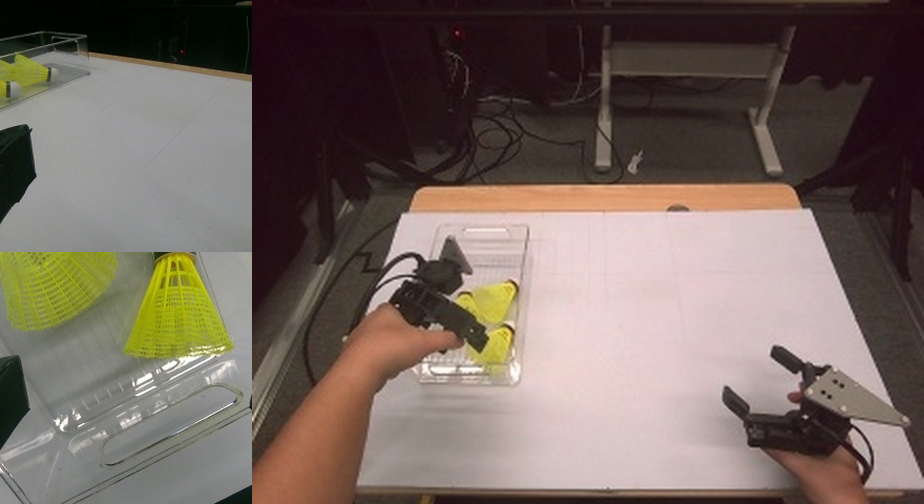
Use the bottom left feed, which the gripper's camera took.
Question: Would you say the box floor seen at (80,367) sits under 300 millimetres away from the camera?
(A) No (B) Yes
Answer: B

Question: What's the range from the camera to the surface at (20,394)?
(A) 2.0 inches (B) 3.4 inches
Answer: B

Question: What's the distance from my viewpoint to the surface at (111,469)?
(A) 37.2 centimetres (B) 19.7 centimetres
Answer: B

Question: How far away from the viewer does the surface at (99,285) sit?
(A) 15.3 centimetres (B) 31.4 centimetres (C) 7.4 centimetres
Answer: A

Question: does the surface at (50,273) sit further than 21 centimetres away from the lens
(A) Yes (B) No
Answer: B

